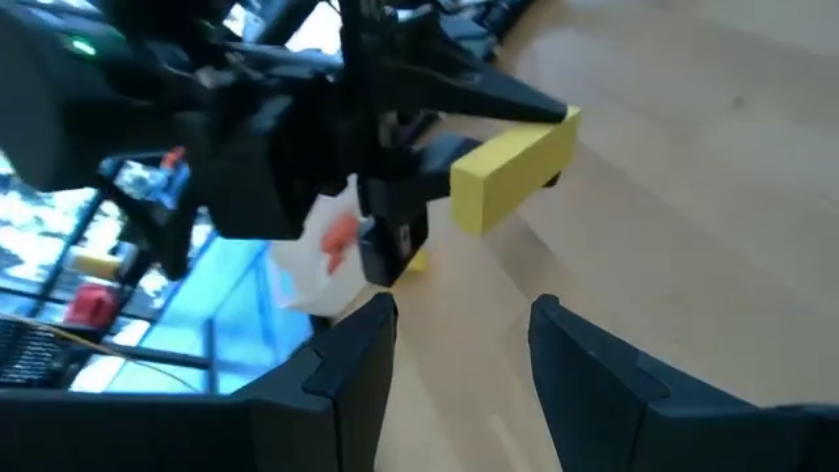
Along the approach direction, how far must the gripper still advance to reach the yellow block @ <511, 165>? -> 5.8 cm
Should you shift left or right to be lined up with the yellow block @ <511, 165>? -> right
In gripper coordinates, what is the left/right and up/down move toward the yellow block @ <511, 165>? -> right 2.2 cm, up 2.8 cm
